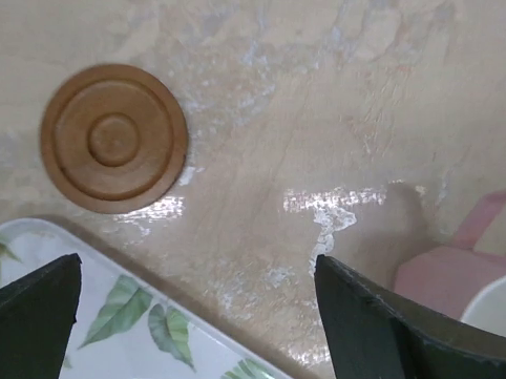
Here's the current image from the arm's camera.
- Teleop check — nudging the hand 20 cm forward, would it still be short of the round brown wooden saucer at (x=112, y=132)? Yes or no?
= no
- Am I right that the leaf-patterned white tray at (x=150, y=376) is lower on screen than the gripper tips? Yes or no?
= yes
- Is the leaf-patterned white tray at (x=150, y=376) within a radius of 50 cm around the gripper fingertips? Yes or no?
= yes
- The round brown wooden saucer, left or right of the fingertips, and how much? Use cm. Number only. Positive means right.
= -6.9
